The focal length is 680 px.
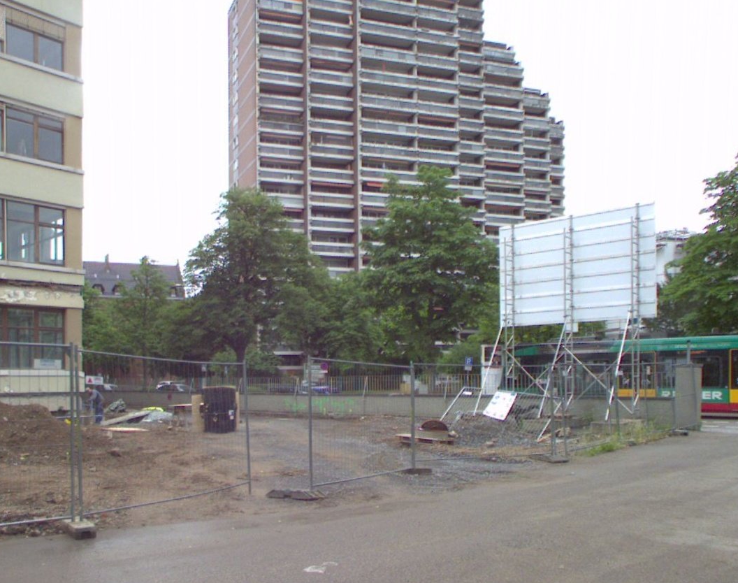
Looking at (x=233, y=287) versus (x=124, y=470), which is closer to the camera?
(x=124, y=470)

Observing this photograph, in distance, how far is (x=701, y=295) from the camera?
1654 inches

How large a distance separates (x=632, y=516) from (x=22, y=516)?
23.2ft

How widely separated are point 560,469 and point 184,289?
32.1 meters

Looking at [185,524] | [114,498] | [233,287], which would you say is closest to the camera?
[185,524]

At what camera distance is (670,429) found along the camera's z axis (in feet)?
64.5

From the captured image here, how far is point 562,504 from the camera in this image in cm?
910

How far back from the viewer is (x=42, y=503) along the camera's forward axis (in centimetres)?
802

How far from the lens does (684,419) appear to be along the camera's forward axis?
71.1ft

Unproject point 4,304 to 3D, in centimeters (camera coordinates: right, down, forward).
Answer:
(-1423, 36, 2444)

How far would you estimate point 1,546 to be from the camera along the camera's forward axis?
5.89 metres

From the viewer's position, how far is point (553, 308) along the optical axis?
2416 centimetres

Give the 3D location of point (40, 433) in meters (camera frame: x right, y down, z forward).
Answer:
(-7.73, 3.20, 14.56)

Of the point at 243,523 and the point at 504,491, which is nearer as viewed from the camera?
the point at 243,523

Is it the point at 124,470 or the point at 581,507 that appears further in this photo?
the point at 124,470

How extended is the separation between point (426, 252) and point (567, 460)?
16.8 meters

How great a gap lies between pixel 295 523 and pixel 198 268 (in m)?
32.3

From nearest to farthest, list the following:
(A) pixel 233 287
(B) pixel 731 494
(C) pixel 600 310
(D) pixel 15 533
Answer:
(D) pixel 15 533 < (B) pixel 731 494 < (C) pixel 600 310 < (A) pixel 233 287

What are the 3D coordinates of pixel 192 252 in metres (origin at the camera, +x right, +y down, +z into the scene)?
(-10.90, -2.35, 40.25)

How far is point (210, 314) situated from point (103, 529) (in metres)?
31.1

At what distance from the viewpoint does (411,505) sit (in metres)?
8.84

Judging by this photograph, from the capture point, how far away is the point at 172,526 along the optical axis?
7155mm

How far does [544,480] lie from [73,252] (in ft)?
73.4
